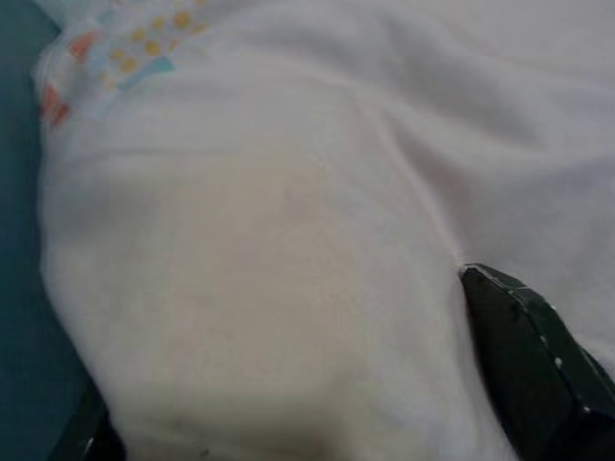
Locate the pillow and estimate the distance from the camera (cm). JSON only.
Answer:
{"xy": [265, 246], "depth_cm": 7.0}

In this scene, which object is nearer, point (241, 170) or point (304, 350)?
point (304, 350)

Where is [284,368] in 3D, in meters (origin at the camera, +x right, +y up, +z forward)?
(-0.003, -0.020, 0.060)

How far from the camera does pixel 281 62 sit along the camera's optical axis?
4.58 inches

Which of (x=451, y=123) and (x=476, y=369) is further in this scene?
(x=451, y=123)

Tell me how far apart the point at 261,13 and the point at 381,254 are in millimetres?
84

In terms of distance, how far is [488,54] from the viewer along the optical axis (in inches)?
4.73

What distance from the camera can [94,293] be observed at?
67mm

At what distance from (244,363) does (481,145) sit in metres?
0.08

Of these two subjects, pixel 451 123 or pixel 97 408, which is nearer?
pixel 97 408

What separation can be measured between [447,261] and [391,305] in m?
0.02

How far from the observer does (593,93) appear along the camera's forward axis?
4.36 inches

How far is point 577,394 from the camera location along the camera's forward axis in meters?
0.06

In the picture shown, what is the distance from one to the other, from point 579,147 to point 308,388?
0.304 ft

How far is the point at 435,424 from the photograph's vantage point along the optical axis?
62mm

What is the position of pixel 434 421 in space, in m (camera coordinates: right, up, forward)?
(0.019, -0.029, 0.062)

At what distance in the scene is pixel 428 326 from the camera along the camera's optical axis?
7.2 centimetres

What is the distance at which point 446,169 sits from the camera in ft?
0.35
